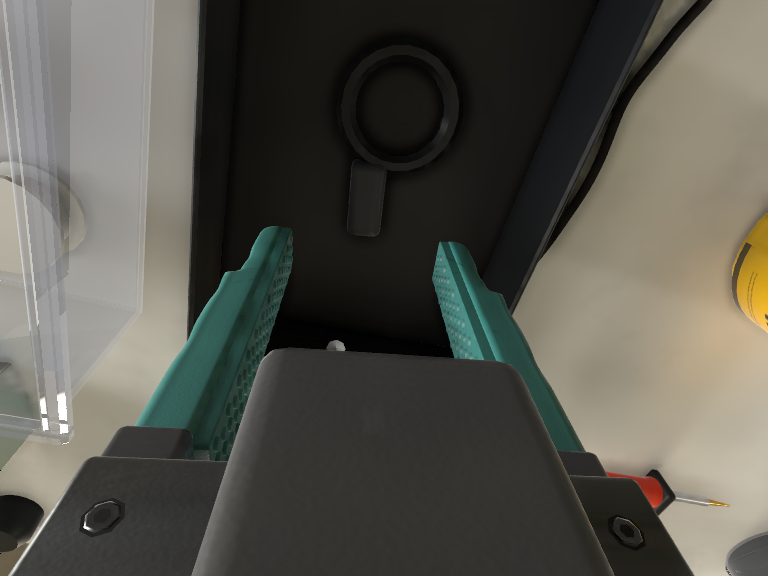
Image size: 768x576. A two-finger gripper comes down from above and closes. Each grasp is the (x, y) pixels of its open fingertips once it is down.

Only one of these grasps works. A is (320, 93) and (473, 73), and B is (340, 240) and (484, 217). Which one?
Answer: A

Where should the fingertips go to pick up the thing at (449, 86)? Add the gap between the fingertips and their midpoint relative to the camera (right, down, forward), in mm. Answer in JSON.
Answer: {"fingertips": [[318, 148], [480, 138]], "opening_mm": 82, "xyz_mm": [8, -73, 218]}

